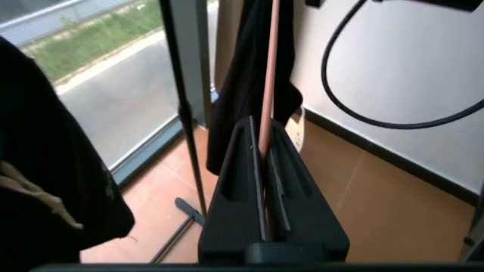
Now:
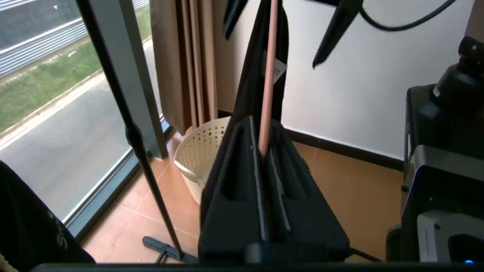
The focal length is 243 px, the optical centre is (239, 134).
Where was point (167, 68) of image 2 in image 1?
[230, 36]
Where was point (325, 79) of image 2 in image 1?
[398, 79]
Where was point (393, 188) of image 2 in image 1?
[443, 216]
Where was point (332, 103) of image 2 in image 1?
[398, 108]
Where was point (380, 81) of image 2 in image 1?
[467, 95]
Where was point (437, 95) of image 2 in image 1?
out of view
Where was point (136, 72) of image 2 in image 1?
[199, 37]
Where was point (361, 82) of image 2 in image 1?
[442, 91]
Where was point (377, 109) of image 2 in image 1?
[452, 126]
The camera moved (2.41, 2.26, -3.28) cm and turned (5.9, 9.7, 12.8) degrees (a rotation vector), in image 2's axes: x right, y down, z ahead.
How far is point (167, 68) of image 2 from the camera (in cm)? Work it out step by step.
In image 1: (230, 36)
Lens distortion: small
Corrected for the turn = (230, 36) rotated by (-5.9, -9.7, -12.8) degrees = (171, 71)
Parallax in x = 171 - 167 = 4 px, too small to triangulate
Depth ~ 107.8 cm
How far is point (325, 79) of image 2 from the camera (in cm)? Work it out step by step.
In image 1: (398, 79)
Lens distortion: small
Corrected for the turn = (398, 79) rotated by (-5.9, -9.7, -12.8) degrees = (331, 82)
Parallax in x = 331 - 325 = 6 px, too small to triangulate
Depth ~ 130.3 cm
